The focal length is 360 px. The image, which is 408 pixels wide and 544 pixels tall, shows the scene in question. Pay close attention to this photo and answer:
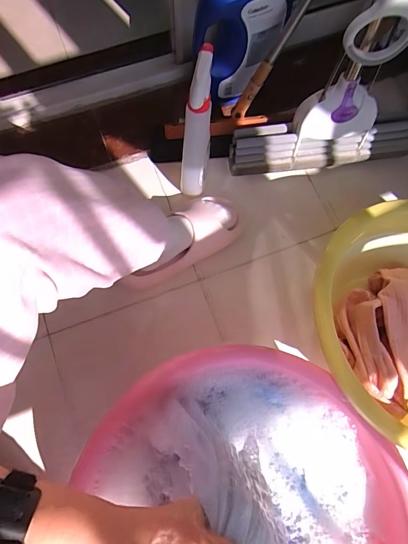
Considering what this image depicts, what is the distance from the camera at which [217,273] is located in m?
0.706

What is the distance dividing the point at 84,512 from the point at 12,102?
0.791 m

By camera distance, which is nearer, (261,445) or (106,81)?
(261,445)

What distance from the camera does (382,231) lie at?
2.002ft

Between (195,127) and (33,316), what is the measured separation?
384 millimetres

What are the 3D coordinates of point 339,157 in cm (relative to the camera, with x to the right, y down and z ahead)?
(27.4, -23.1, 73.0)

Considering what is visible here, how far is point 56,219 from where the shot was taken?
0.298 meters

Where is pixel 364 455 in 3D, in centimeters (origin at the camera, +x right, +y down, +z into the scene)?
(21.9, 25.1, 50.8)

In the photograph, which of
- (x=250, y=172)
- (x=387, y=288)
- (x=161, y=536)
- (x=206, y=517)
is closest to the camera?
(x=161, y=536)

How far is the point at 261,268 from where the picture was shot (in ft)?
2.339

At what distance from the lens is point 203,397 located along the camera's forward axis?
0.523 meters

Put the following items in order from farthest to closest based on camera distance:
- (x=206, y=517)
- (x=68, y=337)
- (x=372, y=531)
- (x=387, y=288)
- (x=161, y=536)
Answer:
1. (x=68, y=337)
2. (x=387, y=288)
3. (x=372, y=531)
4. (x=206, y=517)
5. (x=161, y=536)

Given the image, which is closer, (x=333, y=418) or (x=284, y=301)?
(x=333, y=418)

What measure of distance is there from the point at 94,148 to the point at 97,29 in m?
0.336

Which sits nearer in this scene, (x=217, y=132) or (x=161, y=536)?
(x=161, y=536)

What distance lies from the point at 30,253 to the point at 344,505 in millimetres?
521

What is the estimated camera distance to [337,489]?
511 millimetres

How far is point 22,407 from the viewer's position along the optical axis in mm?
632

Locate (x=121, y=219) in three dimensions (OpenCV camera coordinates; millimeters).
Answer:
(-94, -60, 403)

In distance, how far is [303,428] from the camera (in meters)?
0.521

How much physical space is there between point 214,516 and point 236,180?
60.4 cm

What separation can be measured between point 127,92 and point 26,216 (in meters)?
0.620

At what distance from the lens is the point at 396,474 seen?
0.478m
